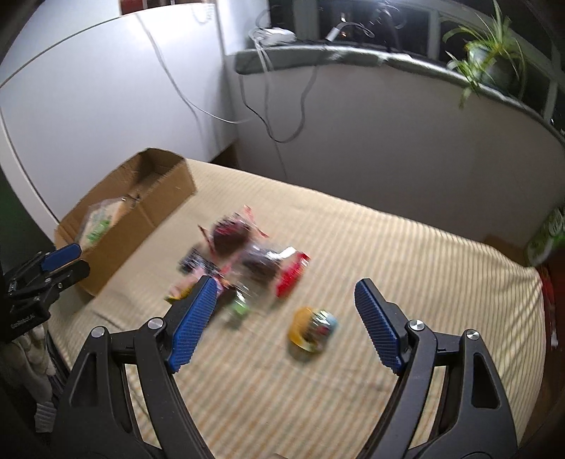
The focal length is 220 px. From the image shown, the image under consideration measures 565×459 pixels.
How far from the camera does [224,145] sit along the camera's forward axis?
706 millimetres

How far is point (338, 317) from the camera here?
0.641 ft

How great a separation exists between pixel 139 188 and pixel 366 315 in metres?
0.447

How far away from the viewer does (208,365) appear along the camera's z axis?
0.552 feet

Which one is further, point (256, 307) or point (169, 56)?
point (169, 56)

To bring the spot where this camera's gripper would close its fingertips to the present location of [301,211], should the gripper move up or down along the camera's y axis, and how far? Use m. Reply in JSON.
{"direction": "up", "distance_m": 0.052}

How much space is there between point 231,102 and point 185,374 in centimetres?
73.8

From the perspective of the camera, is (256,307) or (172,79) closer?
(256,307)

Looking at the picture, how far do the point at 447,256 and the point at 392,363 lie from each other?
0.762 feet

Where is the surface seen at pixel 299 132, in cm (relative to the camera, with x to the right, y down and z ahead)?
(4.8, -27.1, 61.7)

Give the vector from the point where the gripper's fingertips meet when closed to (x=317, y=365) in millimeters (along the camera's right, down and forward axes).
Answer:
(30, 94, 37)

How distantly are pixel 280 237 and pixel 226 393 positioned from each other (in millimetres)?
190

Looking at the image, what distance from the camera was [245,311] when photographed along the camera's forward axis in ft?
0.659

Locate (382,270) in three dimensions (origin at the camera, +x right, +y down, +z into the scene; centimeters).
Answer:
(11.1, 5.4, 22.3)

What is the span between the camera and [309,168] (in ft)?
2.276

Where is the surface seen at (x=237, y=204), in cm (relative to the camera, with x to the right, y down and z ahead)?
(-6.8, -2.6, 31.3)

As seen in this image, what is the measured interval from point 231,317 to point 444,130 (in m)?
0.595

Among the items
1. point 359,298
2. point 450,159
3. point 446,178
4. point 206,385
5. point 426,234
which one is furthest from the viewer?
point 446,178

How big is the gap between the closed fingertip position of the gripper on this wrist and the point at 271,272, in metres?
0.085

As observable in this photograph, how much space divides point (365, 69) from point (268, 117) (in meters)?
0.329

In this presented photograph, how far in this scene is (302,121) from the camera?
0.588 meters

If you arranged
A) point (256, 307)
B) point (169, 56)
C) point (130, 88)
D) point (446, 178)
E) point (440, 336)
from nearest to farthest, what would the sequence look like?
point (440, 336), point (256, 307), point (130, 88), point (169, 56), point (446, 178)

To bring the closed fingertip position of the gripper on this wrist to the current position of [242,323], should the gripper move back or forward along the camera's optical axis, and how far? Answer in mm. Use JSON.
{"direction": "forward", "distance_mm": 71}

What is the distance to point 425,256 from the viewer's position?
0.224 meters

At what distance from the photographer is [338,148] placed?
0.598 meters

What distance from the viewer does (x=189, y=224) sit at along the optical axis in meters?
0.297

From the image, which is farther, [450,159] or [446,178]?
[446,178]
